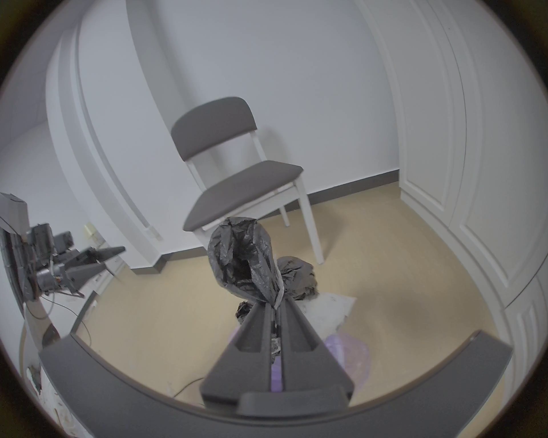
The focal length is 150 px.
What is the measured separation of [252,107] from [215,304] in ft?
3.503

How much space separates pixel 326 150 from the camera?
0.826 meters

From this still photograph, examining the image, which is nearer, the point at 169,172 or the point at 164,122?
the point at 164,122

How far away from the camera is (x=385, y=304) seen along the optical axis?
0.385 metres

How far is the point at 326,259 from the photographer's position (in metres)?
0.636

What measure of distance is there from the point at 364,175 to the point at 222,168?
3.146 feet

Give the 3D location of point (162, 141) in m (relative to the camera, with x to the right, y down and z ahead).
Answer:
(-0.550, -0.389, 0.572)

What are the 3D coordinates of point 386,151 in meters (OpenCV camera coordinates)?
(0.736, -0.447, 0.773)

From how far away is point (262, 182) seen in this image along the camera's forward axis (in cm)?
41.2

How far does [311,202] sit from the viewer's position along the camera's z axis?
3.377ft

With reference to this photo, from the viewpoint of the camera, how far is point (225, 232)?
7.7cm

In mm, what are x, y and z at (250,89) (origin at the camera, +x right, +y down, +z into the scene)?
(-131, -721, 652)

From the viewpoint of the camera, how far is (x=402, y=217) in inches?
24.83

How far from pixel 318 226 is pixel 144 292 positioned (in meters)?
1.412

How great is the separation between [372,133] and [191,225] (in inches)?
41.56

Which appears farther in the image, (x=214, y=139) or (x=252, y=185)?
(x=214, y=139)

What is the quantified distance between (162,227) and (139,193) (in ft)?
0.957

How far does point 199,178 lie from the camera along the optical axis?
0.658 m

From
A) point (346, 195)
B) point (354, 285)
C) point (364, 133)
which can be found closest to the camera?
point (354, 285)

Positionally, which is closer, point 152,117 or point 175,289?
point 152,117

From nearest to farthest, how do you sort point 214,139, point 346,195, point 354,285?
point 354,285 < point 214,139 < point 346,195

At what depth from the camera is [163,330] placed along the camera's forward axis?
572mm

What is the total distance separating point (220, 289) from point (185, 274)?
391mm
